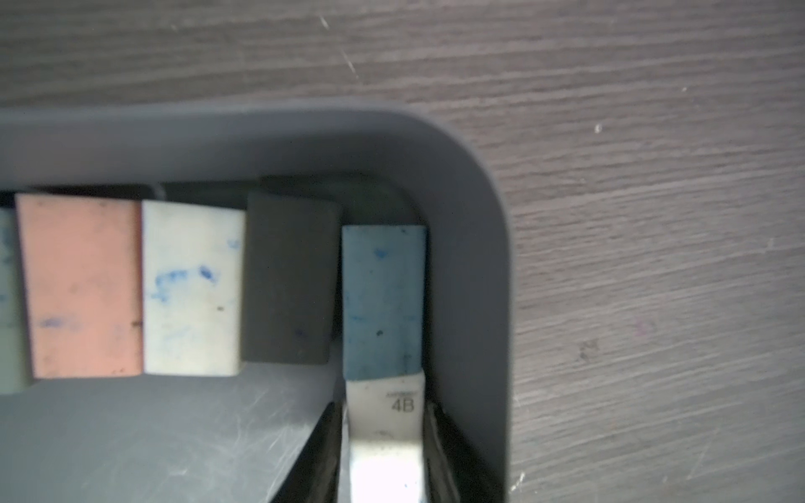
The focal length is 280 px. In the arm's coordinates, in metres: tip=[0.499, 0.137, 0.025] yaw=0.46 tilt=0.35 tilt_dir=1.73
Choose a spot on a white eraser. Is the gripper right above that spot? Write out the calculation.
White eraser: pixel (385, 418)
Spot straight below the gripper: (392, 413)
Offset right in the image ≈ -0.003 m
Offset up in the image ≈ 0.003 m
Image right, in the arm's axes = (cos(yaw), sin(yaw)) = (cos(0.46), sin(0.46)) = (0.896, 0.444)
Image up, in the arm's axes = (-sin(yaw), cos(yaw)) = (-0.444, 0.896)
Move = offset right × image right + offset up × image up = -0.003 × (0.896, 0.444) + 0.003 × (-0.444, 0.896) = (-0.004, 0.001) m
Goal = tip + move = (0.499, 0.137) + (-0.004, 0.001) = (0.495, 0.138) m
Length of the move = √((-0.004)² + 0.001²) = 0.004 m
Lined up (within 0.02 m)? 0.004 < 0.02, so yes
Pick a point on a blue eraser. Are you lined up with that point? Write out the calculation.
Blue eraser: pixel (383, 300)
Spot straight below the gripper: (392, 413)
Offset right in the image ≈ -0.004 m
Offset up in the image ≈ 0.038 m
Image right, in the arm's axes = (cos(yaw), sin(yaw)) = (cos(0.46), sin(0.46)) = (0.896, 0.444)
Image up, in the arm's axes = (-sin(yaw), cos(yaw)) = (-0.444, 0.896)
Move = offset right × image right + offset up × image up = -0.004 × (0.896, 0.444) + 0.038 × (-0.444, 0.896) = (-0.020, 0.032) m
Goal = tip + move = (0.499, 0.137) + (-0.020, 0.032) = (0.479, 0.169) m
Length of the move = √((-0.020)² + 0.032²) = 0.038 m
Lined up (within 0.02 m)? 0.038 ≥ 0.02, so no
